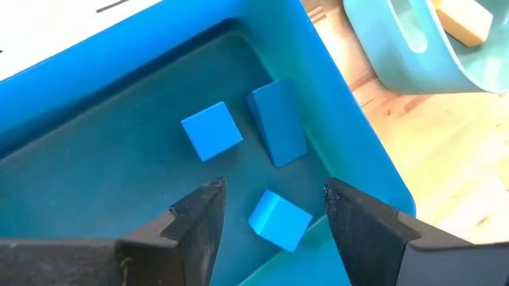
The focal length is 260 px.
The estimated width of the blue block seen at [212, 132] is 3.0 centimeters.
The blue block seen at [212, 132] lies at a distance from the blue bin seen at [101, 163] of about 8.2 centimeters.
